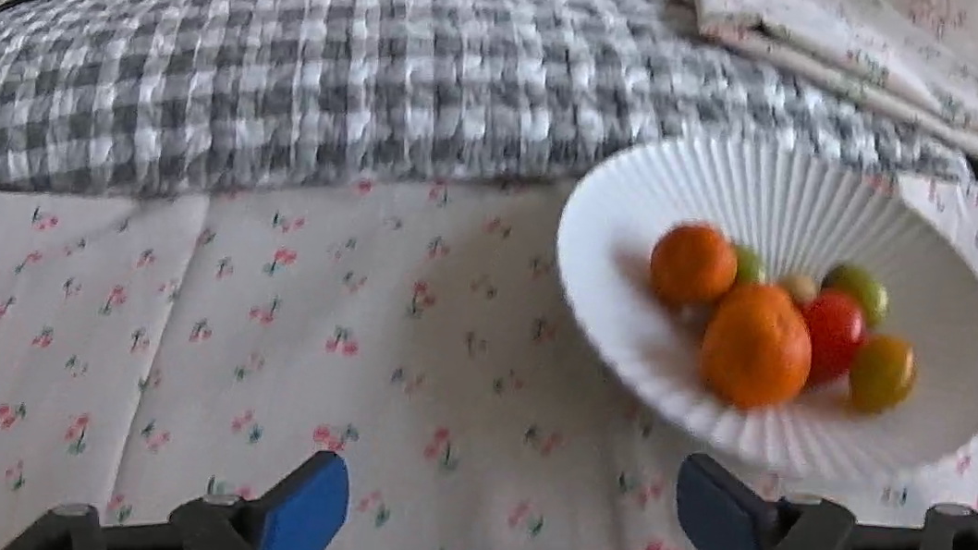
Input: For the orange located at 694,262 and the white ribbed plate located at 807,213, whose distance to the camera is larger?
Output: the white ribbed plate
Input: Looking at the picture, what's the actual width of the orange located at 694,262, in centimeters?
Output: 3.8 cm
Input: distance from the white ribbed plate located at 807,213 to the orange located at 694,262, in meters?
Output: 0.107 m
